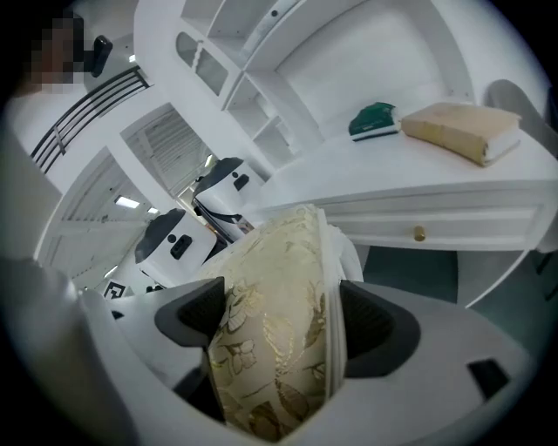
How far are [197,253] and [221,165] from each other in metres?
0.679

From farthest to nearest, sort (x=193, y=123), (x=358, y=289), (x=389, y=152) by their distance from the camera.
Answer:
(x=193, y=123)
(x=389, y=152)
(x=358, y=289)

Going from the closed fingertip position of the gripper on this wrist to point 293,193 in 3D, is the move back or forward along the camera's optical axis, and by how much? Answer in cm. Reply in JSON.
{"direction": "forward", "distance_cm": 29.5}

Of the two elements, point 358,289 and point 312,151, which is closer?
point 358,289

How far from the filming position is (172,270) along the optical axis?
0.632m

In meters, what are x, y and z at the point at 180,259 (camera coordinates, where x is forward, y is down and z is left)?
(0.691, 0.263, 0.646)

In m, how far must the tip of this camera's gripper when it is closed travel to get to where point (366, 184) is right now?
0.225

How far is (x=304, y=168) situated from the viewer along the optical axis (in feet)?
1.689

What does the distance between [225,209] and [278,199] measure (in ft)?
2.284

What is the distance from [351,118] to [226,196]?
0.956 m

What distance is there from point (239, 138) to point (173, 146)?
273.7cm

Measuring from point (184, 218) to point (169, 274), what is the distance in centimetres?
38.3

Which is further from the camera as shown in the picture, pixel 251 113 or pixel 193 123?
pixel 193 123

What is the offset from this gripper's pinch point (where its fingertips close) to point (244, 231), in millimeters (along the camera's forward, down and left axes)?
(708, 33, 231)

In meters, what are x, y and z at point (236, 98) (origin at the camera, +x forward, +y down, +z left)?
(0.556, -0.659, 0.250)

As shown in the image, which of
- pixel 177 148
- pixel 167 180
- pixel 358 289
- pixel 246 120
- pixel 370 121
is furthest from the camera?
pixel 167 180

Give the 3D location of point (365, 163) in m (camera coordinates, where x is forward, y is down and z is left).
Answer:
(0.262, -0.126, -0.194)

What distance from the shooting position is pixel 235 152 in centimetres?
128.8

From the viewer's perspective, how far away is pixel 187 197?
527.3 cm

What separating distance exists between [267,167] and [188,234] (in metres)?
0.884

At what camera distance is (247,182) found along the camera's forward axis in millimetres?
1076

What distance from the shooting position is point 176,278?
0.638 metres

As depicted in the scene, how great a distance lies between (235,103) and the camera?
59.7 centimetres

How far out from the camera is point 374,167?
9.10 inches

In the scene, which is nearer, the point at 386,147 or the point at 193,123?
the point at 386,147

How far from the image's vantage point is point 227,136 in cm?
114.0

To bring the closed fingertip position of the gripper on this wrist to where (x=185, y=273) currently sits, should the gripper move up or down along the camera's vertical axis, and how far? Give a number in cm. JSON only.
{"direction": "down", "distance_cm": 29.5}
